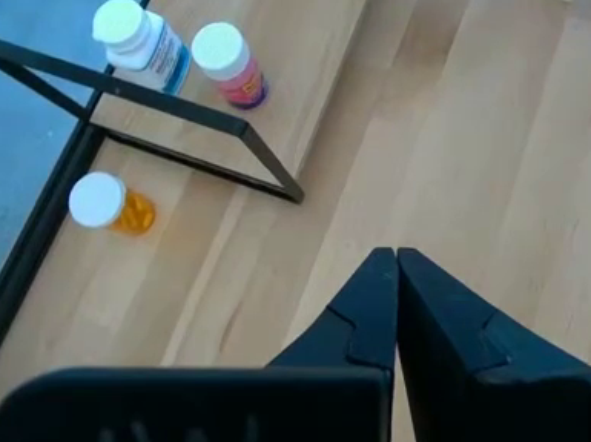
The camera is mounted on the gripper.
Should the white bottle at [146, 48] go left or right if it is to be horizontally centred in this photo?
Right

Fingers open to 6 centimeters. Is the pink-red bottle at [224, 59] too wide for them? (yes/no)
No

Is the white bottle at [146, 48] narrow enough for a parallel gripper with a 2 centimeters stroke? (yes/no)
No

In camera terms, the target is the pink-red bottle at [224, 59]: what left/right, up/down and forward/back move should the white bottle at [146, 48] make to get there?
6.5 centimeters right, then 1.5 centimeters down, then 2.3 centimeters back

